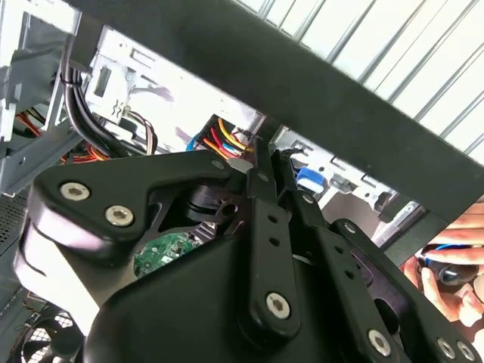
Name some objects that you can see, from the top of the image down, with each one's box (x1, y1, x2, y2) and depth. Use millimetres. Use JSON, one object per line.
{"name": "metal wire rack", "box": [234, 0, 484, 165], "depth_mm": 294}
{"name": "black cable bundle", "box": [60, 37, 129, 158], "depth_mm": 201}
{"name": "green circuit board", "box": [134, 233, 198, 278], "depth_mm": 411}
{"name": "black computer fan", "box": [8, 316, 84, 363], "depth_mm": 347}

